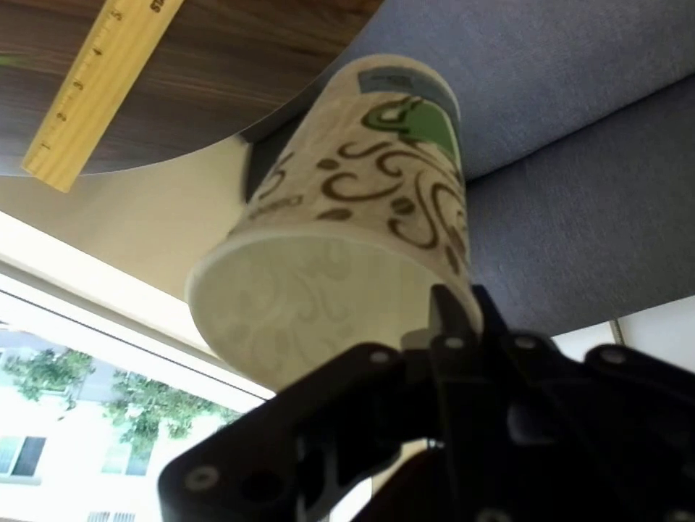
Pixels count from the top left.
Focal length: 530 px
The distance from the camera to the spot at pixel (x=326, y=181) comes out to 159 mm.
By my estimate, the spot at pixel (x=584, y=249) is 1170 mm from the camera.
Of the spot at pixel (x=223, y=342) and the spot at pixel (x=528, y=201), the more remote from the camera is the spot at pixel (x=528, y=201).
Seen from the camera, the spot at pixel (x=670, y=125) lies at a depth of 1071 mm.
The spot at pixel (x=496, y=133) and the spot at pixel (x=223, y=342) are 1155 mm apart.
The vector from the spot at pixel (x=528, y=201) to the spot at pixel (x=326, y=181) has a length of 1169 mm.
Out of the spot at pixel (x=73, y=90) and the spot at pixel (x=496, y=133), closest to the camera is the spot at pixel (x=73, y=90).
